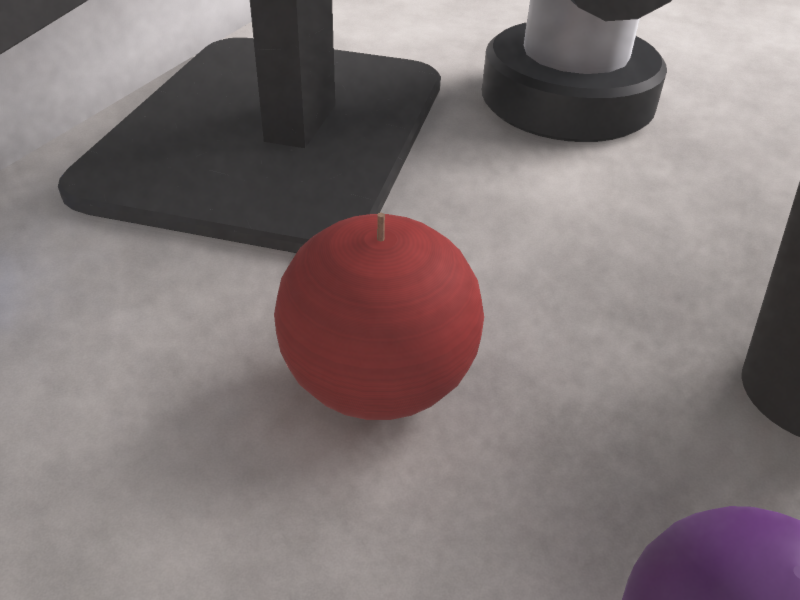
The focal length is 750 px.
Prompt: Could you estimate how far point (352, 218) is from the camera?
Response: Roughly 10.9 inches

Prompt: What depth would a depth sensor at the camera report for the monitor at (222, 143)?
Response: Roughly 16.8 inches

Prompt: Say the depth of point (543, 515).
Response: Roughly 10.3 inches

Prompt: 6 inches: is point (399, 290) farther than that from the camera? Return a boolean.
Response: True

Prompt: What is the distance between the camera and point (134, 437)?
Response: Roughly 11.1 inches

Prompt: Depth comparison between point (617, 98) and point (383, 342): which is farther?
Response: Point (617, 98)

